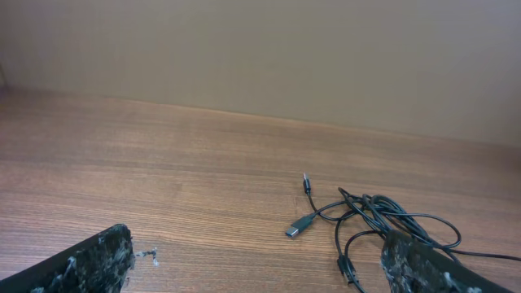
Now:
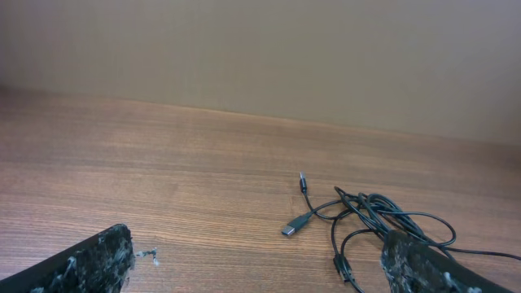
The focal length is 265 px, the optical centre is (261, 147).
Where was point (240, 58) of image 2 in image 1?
[244, 58]
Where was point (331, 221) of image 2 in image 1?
[335, 222]
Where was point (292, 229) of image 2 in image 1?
[296, 229]
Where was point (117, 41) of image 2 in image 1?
[122, 42]
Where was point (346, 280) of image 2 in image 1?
[350, 281]
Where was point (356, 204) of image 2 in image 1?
[360, 205]
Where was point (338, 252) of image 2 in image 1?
[342, 254]
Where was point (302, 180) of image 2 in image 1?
[306, 181]
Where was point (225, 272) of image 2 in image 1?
[228, 272]
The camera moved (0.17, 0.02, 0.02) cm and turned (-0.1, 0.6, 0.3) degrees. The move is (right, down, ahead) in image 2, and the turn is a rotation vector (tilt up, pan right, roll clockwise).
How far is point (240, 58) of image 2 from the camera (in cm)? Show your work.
Same point in image 1: (244, 58)
Lens distortion: small
With the camera's turn undone = (244, 58) rotated by (0.1, -0.6, -0.3) degrees = (241, 58)
Parallax in x = 241 - 240 = 1 px, too small to triangulate
Depth: about 56.1 cm
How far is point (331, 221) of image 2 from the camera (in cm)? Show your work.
Same point in image 1: (335, 222)
Lens distortion: small
With the camera's turn undone = (335, 222) rotated by (0.1, -0.6, -0.3) degrees = (332, 221)
Parallax in x = 332 - 331 = 1 px, too small to triangulate
Depth: about 34.8 cm
